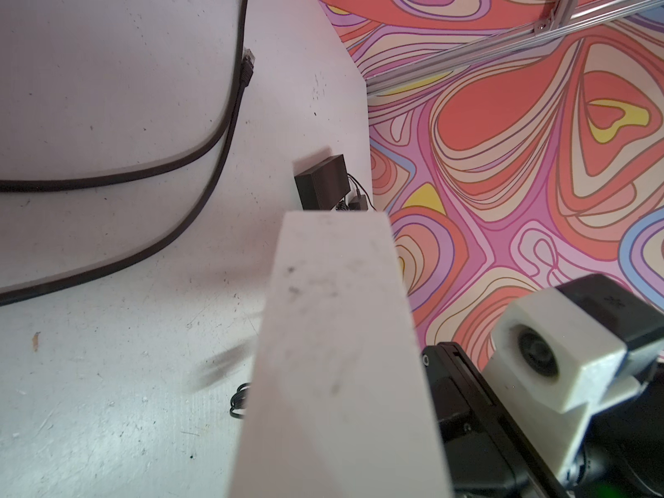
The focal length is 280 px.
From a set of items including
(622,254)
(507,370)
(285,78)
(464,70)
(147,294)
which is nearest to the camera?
(507,370)

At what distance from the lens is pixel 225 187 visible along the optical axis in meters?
0.285

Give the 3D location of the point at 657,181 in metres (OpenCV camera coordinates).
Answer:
(0.658, -0.127, 0.560)

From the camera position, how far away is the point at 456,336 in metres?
0.716

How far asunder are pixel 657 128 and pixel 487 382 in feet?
2.501

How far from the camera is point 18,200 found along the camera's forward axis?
0.497 feet

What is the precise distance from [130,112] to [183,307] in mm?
146

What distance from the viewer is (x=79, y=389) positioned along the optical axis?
0.563 feet

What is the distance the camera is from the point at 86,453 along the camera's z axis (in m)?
0.173

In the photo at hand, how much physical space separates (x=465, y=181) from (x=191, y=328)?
702 millimetres

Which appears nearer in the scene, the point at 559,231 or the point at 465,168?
the point at 559,231

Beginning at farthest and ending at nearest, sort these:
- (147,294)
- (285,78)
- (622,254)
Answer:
(622,254), (285,78), (147,294)

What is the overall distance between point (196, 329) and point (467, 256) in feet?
2.156

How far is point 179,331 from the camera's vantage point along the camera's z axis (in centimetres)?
23.2

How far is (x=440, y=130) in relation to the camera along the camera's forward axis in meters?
0.747

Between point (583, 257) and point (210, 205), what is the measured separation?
75.2 cm

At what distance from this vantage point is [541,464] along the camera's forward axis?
0.135 m

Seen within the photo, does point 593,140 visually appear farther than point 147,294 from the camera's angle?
Yes

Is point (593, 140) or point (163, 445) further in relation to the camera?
point (593, 140)

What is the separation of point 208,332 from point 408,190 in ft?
2.154

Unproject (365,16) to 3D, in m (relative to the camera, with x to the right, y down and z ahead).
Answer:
(0.073, -0.476, 0.604)

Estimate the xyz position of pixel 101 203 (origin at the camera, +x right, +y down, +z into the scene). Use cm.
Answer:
(-15.5, -2.9, 18.6)

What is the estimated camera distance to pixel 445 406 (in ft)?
0.500
